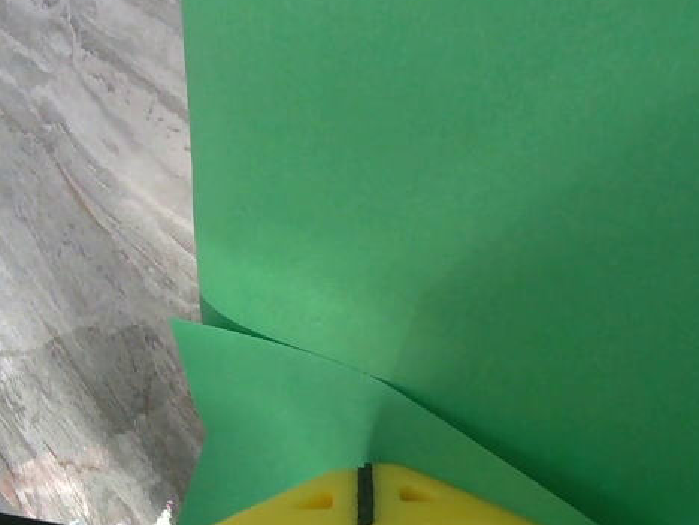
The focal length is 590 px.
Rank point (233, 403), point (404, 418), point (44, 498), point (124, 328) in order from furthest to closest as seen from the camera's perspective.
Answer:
point (44, 498) > point (124, 328) > point (233, 403) > point (404, 418)

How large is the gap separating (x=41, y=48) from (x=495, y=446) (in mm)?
131

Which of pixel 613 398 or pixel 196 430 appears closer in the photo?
pixel 613 398

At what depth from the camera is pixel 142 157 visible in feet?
0.387

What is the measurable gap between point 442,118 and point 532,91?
0.012 m

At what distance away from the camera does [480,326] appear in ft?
0.241

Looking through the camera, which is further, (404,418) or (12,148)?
(12,148)

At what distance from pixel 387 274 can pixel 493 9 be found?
0.118 feet

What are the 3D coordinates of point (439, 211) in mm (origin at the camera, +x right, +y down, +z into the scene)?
(11, -6, 74)

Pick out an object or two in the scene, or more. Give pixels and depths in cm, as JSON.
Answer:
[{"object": "sheet", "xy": [523, 142], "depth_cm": 6.4}]

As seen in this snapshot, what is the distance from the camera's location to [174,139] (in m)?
0.109

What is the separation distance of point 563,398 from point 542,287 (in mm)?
14

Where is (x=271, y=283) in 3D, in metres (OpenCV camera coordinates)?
(-0.013, 0.004, 0.100)

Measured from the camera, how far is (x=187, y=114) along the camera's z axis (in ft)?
0.342

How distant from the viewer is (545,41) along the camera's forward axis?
6.0 cm

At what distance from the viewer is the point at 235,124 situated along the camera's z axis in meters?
0.096

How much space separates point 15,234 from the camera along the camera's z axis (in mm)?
178

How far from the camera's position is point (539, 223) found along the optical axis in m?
0.065
